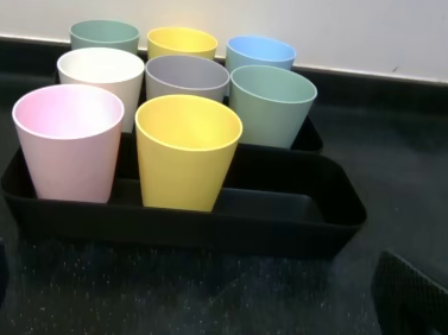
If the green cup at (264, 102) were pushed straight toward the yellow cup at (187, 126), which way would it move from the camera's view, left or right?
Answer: Left
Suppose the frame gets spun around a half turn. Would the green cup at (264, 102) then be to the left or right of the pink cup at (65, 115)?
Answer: Left
